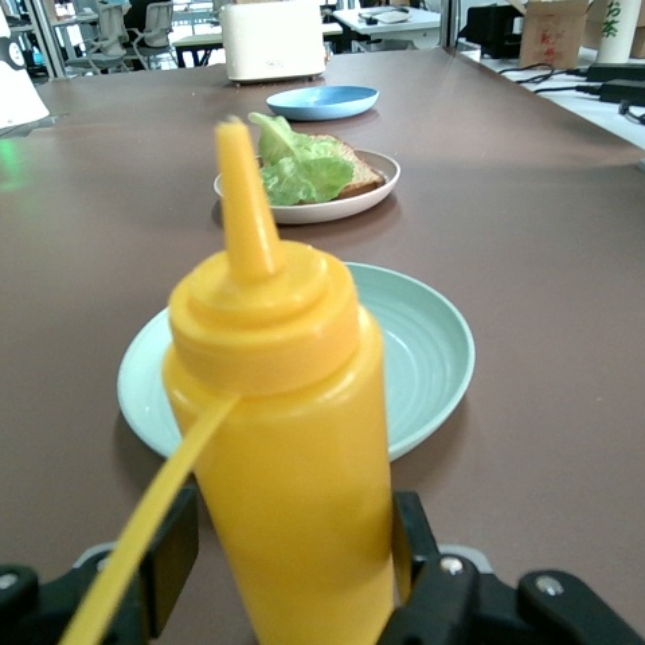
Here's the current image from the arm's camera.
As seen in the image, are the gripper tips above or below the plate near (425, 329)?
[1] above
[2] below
2

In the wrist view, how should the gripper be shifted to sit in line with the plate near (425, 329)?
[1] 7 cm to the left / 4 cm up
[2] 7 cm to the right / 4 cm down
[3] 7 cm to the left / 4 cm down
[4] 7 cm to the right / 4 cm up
4

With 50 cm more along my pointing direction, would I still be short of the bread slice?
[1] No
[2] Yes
1

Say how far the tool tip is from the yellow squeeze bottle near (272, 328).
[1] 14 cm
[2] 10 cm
2

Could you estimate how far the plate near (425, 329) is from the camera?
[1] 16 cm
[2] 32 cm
2

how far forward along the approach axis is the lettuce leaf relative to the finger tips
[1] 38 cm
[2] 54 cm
1

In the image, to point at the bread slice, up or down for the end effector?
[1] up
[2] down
1

